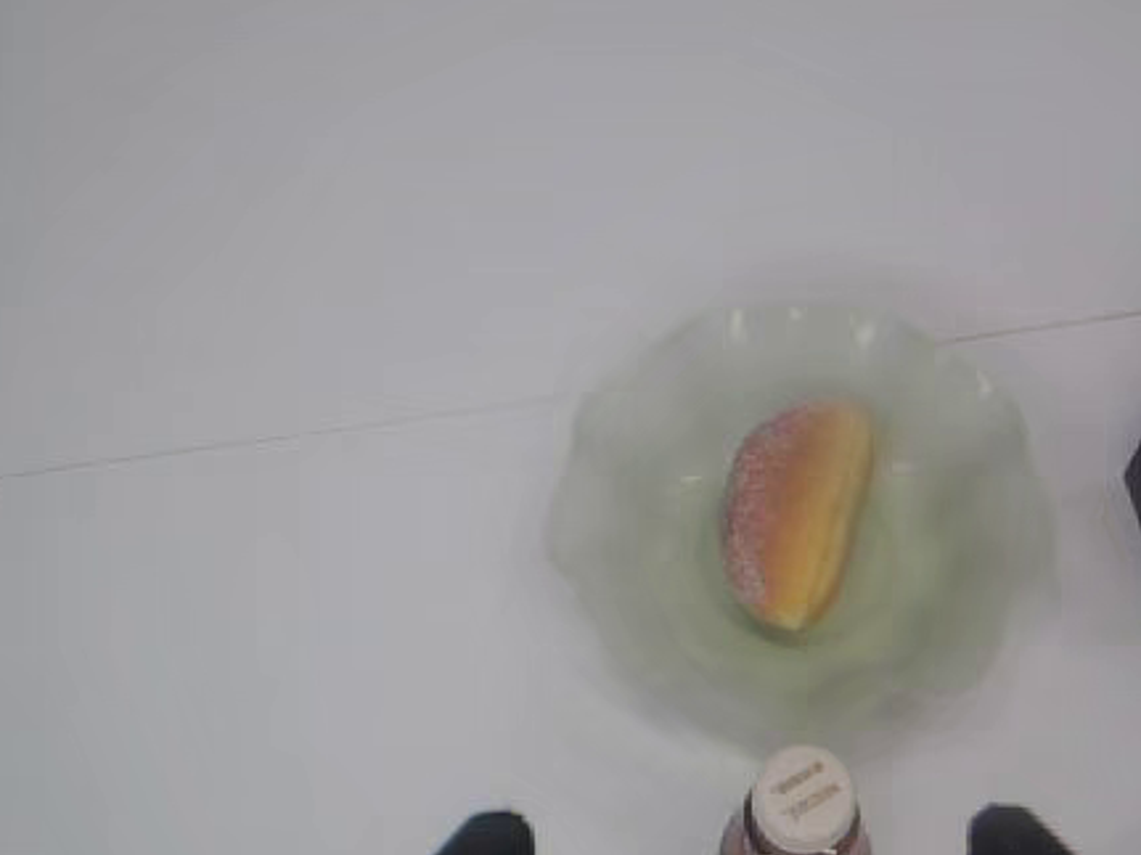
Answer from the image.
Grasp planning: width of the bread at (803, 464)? Roughly 2.3 inches
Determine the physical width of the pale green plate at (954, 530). Roughly 8.4 inches
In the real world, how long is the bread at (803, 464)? Roughly 4.1 inches
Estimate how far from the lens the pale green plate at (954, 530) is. Roughly 23.7 inches
